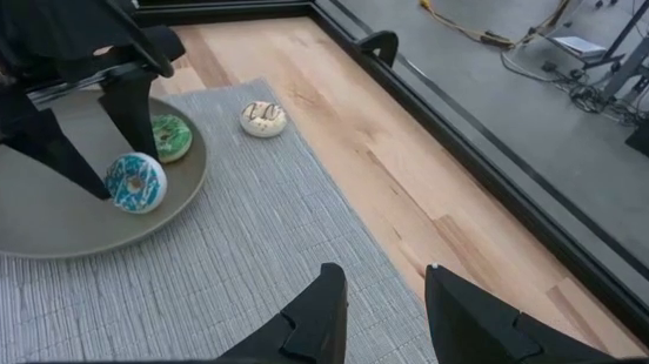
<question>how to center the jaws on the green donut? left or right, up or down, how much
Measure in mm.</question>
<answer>left 177; up 0</answer>
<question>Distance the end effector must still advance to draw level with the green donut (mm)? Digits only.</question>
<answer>263</answer>
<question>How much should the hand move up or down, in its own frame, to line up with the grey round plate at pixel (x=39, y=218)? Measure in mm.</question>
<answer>down 52</answer>
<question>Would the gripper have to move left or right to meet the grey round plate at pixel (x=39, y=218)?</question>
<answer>left</answer>
